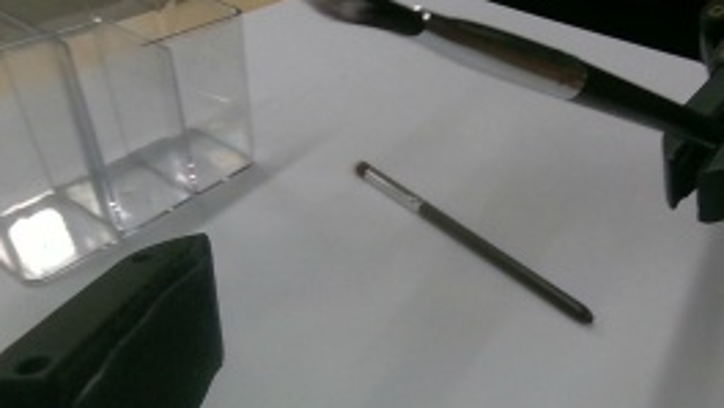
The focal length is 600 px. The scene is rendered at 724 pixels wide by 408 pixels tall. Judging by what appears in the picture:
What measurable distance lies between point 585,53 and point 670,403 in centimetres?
32.8

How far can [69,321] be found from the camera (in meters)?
0.071

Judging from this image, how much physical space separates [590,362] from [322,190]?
0.528ft

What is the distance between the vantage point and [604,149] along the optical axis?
35.9 cm

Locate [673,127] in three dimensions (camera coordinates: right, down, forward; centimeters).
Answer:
(7.4, -1.8, 13.4)

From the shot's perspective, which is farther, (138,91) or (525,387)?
(138,91)

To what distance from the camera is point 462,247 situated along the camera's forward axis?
28.6 centimetres

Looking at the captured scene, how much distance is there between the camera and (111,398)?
6.8 centimetres

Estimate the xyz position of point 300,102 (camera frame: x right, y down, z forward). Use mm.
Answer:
(-38, -65, 394)

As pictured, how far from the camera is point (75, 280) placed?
0.266m

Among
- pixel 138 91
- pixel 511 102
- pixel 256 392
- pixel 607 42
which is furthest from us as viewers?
pixel 607 42

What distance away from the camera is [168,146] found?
0.928 feet

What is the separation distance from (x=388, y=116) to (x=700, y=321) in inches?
8.59

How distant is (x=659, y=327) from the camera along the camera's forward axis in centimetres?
24.7

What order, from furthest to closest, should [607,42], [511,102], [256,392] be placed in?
[607,42] > [511,102] > [256,392]

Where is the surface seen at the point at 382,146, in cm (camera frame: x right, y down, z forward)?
(1.3, -3.4, 35.6)

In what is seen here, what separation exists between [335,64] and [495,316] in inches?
9.89

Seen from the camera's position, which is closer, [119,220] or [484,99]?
[119,220]

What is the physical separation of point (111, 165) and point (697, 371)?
259 millimetres

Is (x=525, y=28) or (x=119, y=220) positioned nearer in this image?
(x=119, y=220)

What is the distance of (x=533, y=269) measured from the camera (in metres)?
0.274

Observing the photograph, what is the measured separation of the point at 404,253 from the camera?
282 millimetres

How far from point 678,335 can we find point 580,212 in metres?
0.087
